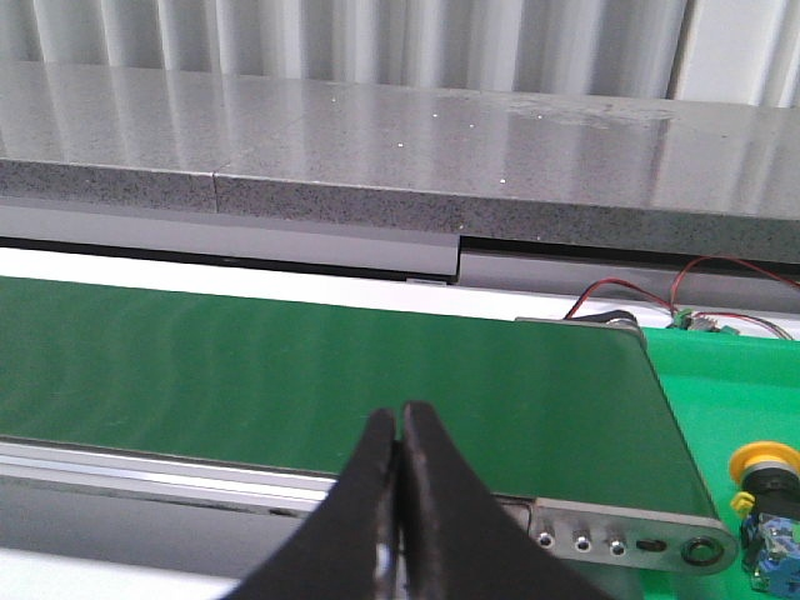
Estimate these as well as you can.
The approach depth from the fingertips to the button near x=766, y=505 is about 15 centimeters.
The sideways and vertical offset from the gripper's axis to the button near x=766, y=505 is 18 centimeters to the right and 14 centimeters down.
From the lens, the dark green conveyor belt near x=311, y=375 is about 33 centimeters away.
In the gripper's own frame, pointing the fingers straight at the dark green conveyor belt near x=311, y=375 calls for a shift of 5 centimeters to the left and 9 centimeters down.
